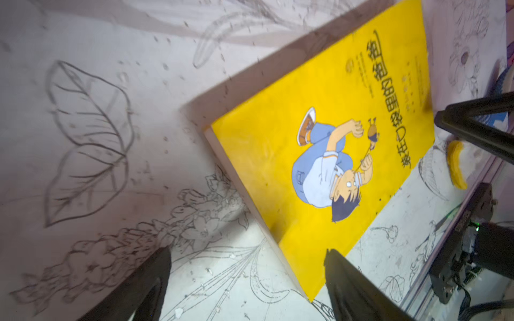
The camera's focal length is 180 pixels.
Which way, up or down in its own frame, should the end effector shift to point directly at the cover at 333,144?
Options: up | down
up
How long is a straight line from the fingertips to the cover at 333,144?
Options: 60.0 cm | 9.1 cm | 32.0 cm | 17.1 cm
9.1 cm
